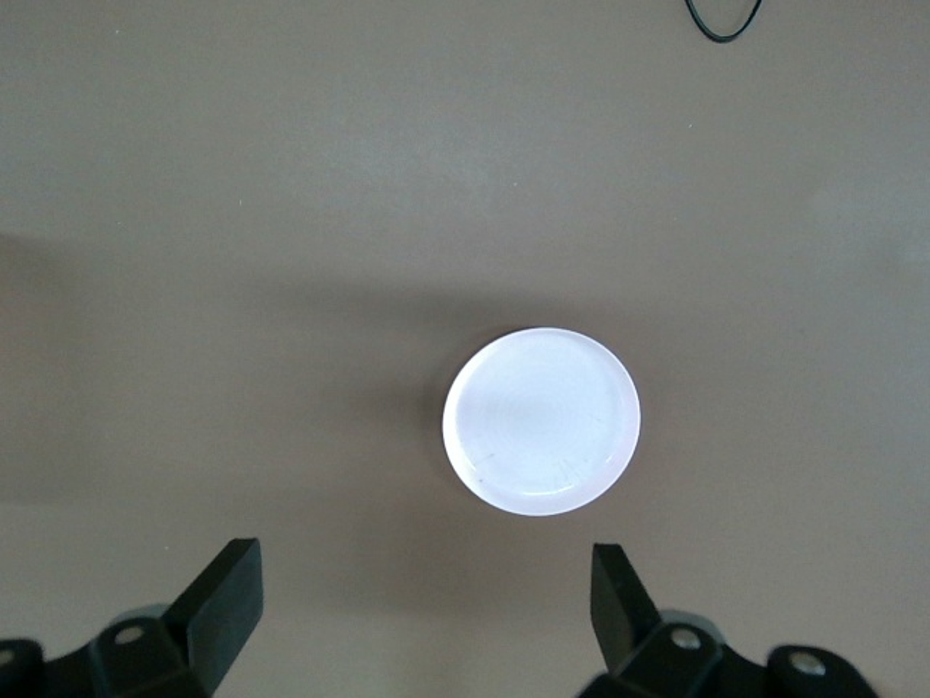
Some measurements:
<question>the pink plate at <541, 422> less than 20cm from the end effector fingertips</question>
<answer>No</answer>
